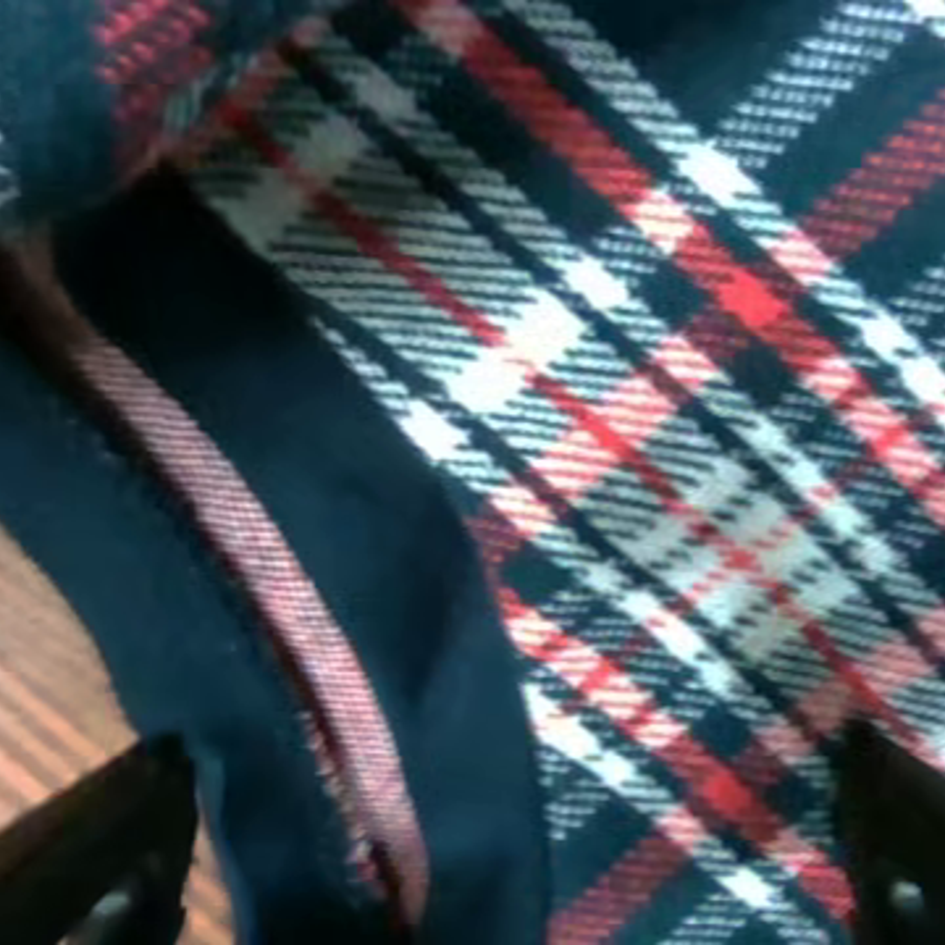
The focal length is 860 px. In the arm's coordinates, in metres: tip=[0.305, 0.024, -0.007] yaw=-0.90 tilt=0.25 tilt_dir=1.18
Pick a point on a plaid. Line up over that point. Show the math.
Plaid: pixel (843, 313)
Going straight down, the gripper lands at: (520, 766)
Error right in the image ≈ 0.033 m
Error up in the image ≈ 0.051 m
Image right, in the arm's axes = (cos(yaw), sin(yaw)) = (cos(-0.90), sin(-0.90)) = (0.622, -0.783)
Image up, in the arm's axes = (-sin(yaw), cos(yaw)) = (0.783, 0.622)
Move = error right × image right + error up × image up = 0.033 × (0.622, -0.783) + 0.051 × (0.783, 0.622) = (0.060, 0.006) m
New position = tip + move = (0.305, 0.024) + (0.060, 0.006) = (0.365, 0.030) m
Distance to move = √(0.060² + 0.006²) = 0.060 m
Already lined up (within 0.02 m)? 0.060 ≥ 0.02, so no
